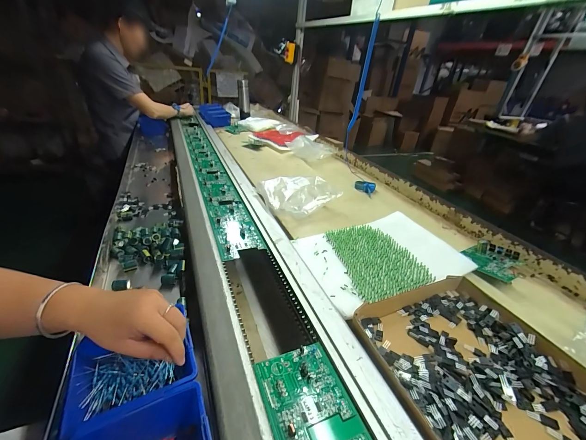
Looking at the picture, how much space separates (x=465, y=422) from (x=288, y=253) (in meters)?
0.34

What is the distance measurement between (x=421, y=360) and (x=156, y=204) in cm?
73.3

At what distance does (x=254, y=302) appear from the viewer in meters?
0.54

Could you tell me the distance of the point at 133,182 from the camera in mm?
875

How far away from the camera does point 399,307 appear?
1.368 ft

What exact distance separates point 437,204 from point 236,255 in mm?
536

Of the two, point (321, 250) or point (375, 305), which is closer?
point (375, 305)

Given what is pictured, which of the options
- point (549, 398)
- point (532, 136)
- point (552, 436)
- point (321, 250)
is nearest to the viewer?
point (552, 436)

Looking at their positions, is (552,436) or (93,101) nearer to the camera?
(552,436)

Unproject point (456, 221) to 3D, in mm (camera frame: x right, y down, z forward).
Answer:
(402, 4, 639)

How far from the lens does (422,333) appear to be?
38.3 centimetres

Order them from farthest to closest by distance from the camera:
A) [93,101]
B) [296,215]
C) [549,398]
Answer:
1. [93,101]
2. [296,215]
3. [549,398]

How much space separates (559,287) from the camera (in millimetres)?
480

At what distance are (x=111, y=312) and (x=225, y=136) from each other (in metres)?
1.25

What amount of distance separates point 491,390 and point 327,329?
208 mm

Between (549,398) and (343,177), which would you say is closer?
(549,398)

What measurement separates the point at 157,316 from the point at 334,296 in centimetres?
26.7

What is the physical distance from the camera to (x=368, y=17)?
120.9 cm

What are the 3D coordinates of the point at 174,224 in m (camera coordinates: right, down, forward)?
(-0.281, 0.012, 0.620)

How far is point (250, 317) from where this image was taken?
514mm

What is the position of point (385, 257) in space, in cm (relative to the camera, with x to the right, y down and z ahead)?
(18.5, 7.4, 52.1)

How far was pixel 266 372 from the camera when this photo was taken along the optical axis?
1.045 feet

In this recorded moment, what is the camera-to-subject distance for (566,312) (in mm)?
431
